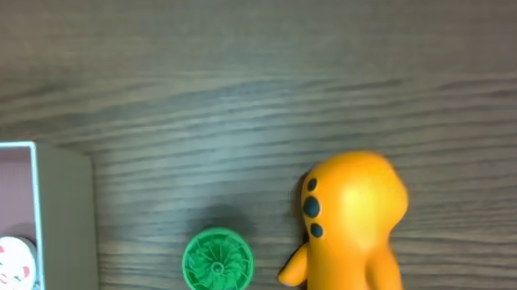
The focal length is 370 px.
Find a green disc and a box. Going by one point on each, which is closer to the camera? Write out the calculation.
Green disc: pixel (218, 264), depth ≈ 25.6 cm
Box: pixel (64, 201), depth ≈ 22.6 cm
Compare the depths: 22.6 < 25.6
Closer: box
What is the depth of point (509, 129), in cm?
27.6
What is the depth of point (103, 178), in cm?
28.1
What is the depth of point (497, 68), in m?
0.276
